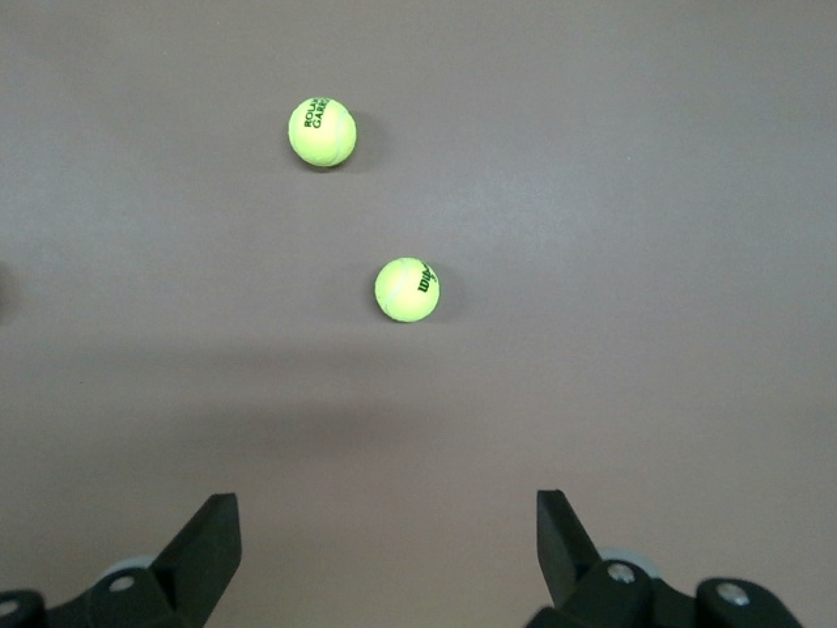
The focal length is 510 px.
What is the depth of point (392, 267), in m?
0.52
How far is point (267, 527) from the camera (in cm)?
60.0
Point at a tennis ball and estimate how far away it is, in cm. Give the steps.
Position in the image: (321, 124)
Edges: (288, 132), (355, 132)
Apparent size = 355 - 288 = 67 px
Real size ≈ 6.6 cm
Distance = focal length × real size / apparent size = 510 × 6.6 / 67 = 50.2 cm
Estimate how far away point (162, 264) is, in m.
0.57
